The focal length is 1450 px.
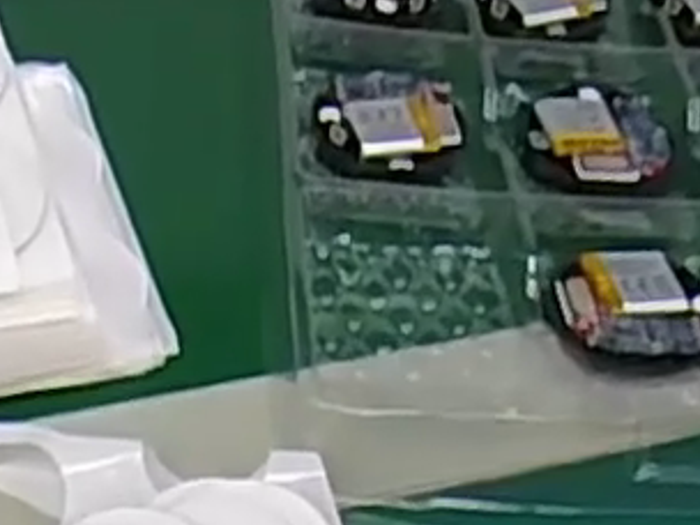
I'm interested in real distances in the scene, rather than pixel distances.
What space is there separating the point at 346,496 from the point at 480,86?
5.64 inches

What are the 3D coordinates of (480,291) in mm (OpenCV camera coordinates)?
(33, 7, 371)

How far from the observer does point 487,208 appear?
1.294 ft

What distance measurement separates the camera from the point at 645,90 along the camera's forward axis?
1.424ft

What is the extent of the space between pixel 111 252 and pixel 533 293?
0.358 feet

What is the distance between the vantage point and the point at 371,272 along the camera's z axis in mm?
371

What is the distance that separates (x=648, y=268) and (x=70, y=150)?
158mm

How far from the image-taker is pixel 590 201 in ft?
1.319

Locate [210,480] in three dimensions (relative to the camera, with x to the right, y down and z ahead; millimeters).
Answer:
(-31, 48, 315)

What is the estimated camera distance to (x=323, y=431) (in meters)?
0.324

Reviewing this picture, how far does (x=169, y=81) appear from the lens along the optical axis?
18.35 inches

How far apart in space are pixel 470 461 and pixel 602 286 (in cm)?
6.3

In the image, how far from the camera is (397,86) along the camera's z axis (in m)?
0.419

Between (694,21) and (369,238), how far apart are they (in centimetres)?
14.5

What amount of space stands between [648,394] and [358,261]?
0.079 m

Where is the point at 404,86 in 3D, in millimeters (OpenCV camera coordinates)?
(15, -50, 419)

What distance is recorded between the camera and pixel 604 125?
1.373 feet

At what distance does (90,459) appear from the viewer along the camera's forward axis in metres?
0.313
